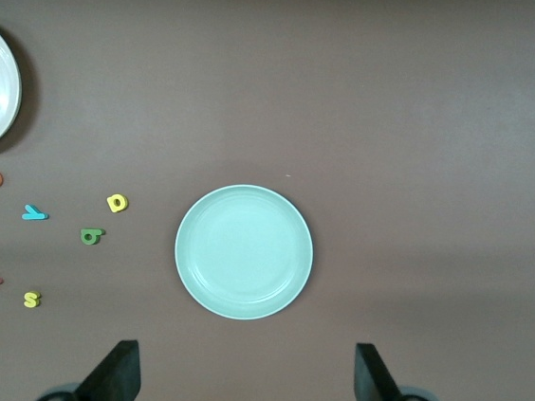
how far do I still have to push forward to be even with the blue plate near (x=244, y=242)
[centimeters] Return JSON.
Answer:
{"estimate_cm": 38.3}
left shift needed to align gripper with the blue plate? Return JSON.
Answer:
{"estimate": true}
